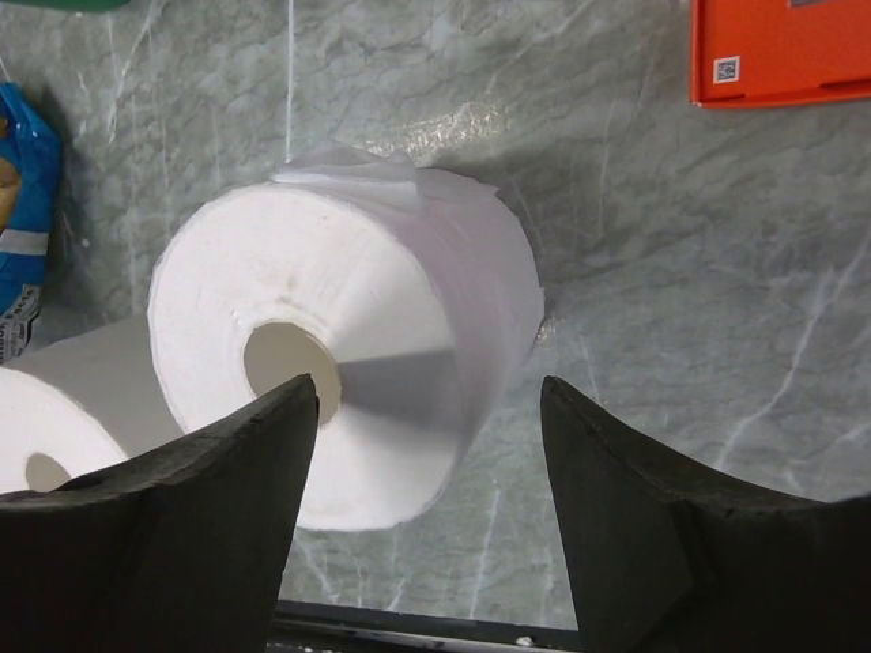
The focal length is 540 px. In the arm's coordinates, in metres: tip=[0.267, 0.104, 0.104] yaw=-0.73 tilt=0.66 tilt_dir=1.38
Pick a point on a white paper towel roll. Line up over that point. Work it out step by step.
White paper towel roll: at (364, 271)
Where the gripper would land: (427, 390)
Offset right in the image ≈ -0.014 m
Offset up in the image ≈ 0.033 m
Image right, in the arm's axes = (cos(yaw), sin(yaw)) = (cos(-0.73), sin(-0.73)) = (0.745, -0.667)
Image up, in the arm's axes = (-sin(yaw), cos(yaw)) = (0.667, 0.745)
Move = offset right * image right + offset up * image up = -0.014 * (0.745, -0.667) + 0.033 * (0.667, 0.745) = (0.012, 0.034) m
Target = tip + move = (0.267, 0.104) + (0.012, 0.034) = (0.279, 0.138) m
Length of the move = sqrt(0.012^2 + 0.034^2) = 0.036 m
Already lined up (within 0.02 m)? 0.036 >= 0.02, so no
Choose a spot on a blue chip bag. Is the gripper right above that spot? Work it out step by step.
Blue chip bag: at (29, 142)
Where the gripper would land: (427, 390)
Offset right in the image ≈ -0.257 m
Offset up in the image ≈ 0.067 m
Image right, in the arm's axes = (cos(yaw), sin(yaw)) = (cos(-0.73), sin(-0.73)) = (0.745, -0.667)
Image up, in the arm's axes = (-sin(yaw), cos(yaw)) = (0.667, 0.745)
Move = offset right * image right + offset up * image up = -0.257 * (0.745, -0.667) + 0.067 * (0.667, 0.745) = (-0.147, 0.221) m
Target = tip + move = (0.267, 0.104) + (-0.147, 0.221) = (0.120, 0.325) m
Length of the move = sqrt((-0.147)^2 + 0.221^2) = 0.265 m
Lined up (within 0.02 m)? 0.265 >= 0.02, so no
